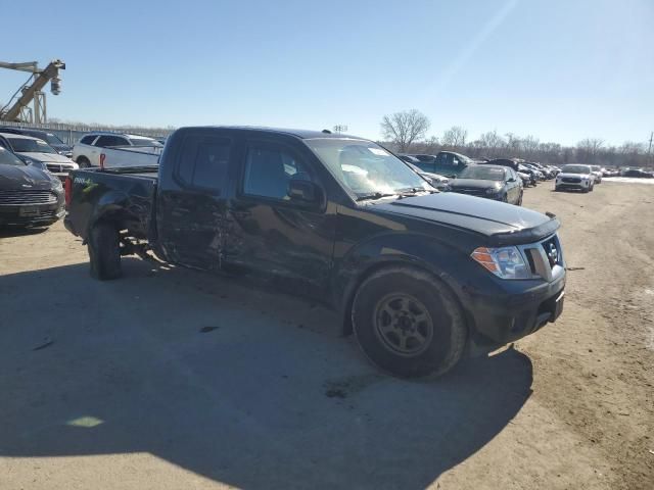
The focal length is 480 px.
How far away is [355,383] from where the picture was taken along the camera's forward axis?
144 inches

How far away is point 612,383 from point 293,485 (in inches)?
111

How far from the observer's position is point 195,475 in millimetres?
2580

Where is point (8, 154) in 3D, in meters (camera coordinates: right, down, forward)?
(-6.30, -1.79, 9.44)

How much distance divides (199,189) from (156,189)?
703 millimetres

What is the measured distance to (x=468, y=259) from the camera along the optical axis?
11.2 feet

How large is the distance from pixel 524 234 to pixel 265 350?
92.1 inches

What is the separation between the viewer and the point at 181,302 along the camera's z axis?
534 cm

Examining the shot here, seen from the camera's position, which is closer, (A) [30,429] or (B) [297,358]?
(A) [30,429]

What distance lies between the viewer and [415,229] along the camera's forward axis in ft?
12.0

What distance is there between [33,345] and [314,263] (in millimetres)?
2532

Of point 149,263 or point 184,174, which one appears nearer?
point 184,174

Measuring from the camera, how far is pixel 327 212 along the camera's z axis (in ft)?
13.2

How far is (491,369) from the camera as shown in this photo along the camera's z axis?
3994 millimetres

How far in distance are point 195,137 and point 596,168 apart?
2622 inches

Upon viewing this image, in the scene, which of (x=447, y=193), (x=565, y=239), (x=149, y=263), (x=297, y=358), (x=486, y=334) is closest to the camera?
(x=486, y=334)

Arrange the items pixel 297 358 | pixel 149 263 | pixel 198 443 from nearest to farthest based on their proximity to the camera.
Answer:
pixel 198 443 < pixel 297 358 < pixel 149 263

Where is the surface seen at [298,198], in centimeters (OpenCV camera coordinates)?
(-24, -40, 406)

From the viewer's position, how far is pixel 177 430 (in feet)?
9.77

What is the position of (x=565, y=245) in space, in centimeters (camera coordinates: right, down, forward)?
(493, 1, 986)

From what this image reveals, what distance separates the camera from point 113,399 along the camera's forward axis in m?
3.30

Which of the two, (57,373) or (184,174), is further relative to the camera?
(184,174)

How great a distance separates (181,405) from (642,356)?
403cm
